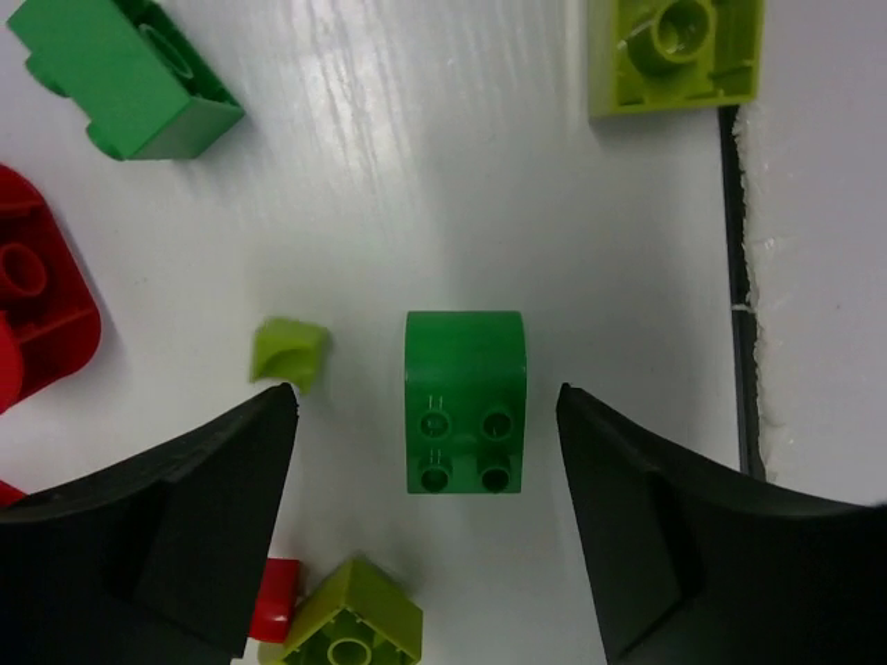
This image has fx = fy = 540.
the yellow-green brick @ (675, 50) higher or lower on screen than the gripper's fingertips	Higher.
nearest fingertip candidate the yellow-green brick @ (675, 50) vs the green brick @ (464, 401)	The green brick.
